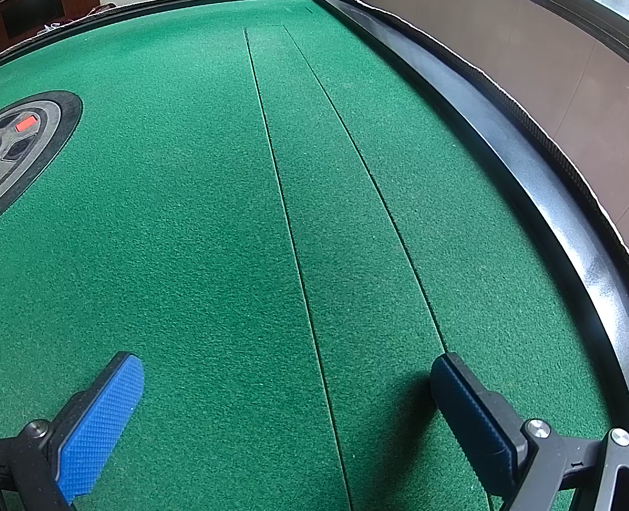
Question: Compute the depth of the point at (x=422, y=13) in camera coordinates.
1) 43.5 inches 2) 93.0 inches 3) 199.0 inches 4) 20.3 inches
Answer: 1

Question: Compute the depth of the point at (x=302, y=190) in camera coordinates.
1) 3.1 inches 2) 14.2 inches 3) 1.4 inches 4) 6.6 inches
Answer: 4

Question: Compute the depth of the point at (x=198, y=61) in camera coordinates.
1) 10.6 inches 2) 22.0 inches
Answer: 1

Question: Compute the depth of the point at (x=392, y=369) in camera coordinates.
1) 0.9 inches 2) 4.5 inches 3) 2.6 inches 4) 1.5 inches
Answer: 2

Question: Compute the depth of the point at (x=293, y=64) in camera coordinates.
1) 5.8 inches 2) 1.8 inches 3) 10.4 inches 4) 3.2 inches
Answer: 3

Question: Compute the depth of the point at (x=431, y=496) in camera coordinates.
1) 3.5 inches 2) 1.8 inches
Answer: 1

